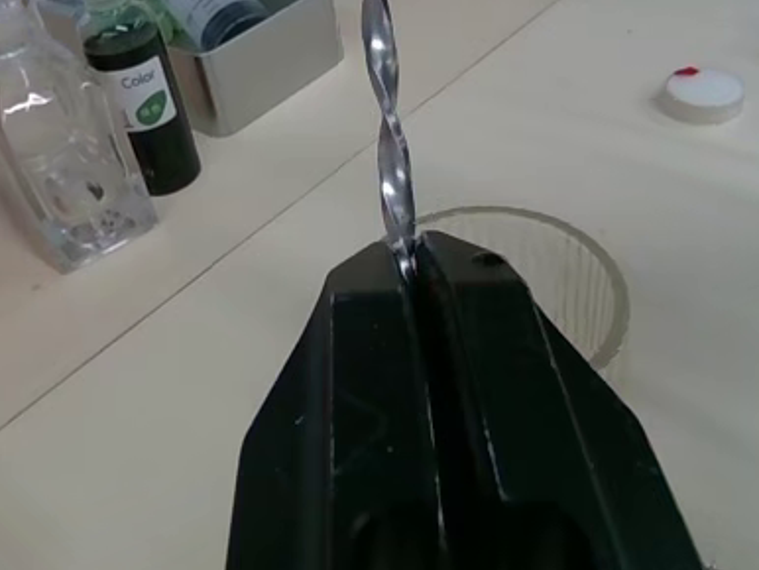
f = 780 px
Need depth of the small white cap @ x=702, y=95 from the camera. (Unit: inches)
15.4 in

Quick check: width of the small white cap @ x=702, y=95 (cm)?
3.7 cm

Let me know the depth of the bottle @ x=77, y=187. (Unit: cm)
35.3 cm

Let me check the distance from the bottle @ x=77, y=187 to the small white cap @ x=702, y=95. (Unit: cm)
31.0 cm

